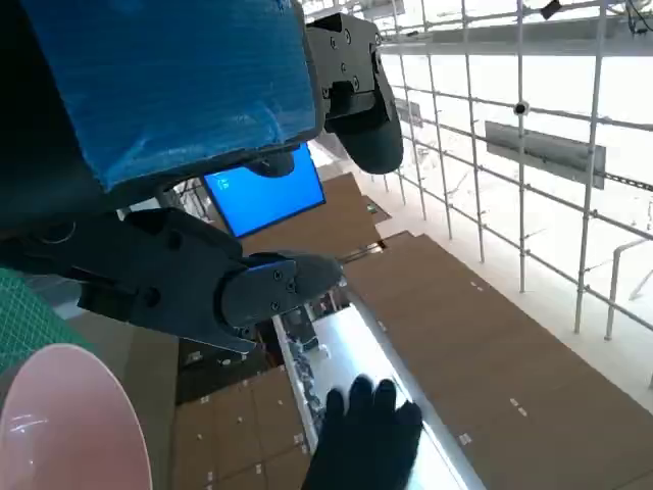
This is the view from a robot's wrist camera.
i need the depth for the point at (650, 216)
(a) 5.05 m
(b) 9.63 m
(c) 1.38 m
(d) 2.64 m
(d) 2.64 m
